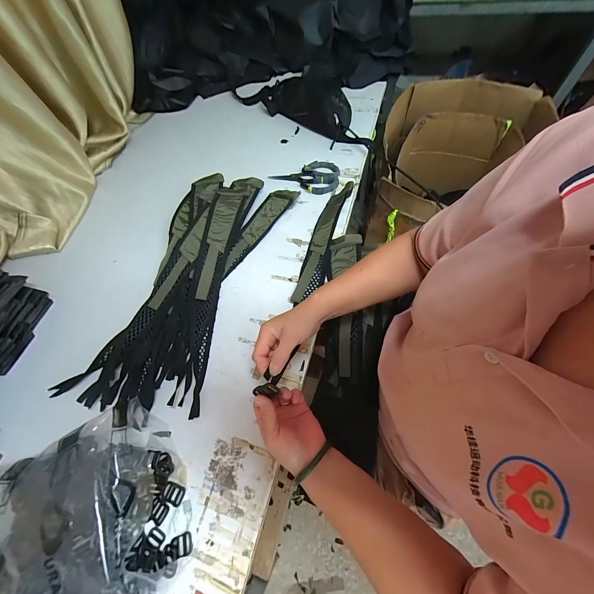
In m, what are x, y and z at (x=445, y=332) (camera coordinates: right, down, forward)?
(0.151, 0.036, 0.265)

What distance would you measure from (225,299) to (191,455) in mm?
286

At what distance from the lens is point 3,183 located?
61.7 centimetres

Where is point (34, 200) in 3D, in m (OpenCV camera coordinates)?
(-0.676, -0.249, 0.670)

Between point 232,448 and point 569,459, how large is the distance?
42.0 centimetres

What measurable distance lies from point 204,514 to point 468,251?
1.680 ft

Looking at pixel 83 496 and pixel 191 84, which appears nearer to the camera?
pixel 83 496

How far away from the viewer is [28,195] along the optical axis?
65.9cm

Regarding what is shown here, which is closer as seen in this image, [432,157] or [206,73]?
[206,73]

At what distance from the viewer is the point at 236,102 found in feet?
2.787

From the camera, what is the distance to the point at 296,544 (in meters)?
0.916

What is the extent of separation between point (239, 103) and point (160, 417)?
92.9cm

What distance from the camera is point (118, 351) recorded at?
49.2cm

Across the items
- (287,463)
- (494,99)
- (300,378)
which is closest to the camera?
(287,463)

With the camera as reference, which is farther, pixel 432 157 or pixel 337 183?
pixel 432 157

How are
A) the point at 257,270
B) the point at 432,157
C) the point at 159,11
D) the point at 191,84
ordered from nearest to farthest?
the point at 257,270
the point at 159,11
the point at 191,84
the point at 432,157

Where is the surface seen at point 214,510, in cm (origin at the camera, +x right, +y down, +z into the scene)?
(-12.7, 32.8, 40.0)

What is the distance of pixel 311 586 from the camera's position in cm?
87.6

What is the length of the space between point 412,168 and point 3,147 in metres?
1.490

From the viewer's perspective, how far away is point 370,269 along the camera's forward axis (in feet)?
1.320

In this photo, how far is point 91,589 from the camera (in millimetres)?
338

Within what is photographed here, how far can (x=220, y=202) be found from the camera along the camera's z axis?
606 millimetres

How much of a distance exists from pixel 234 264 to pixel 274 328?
267 mm
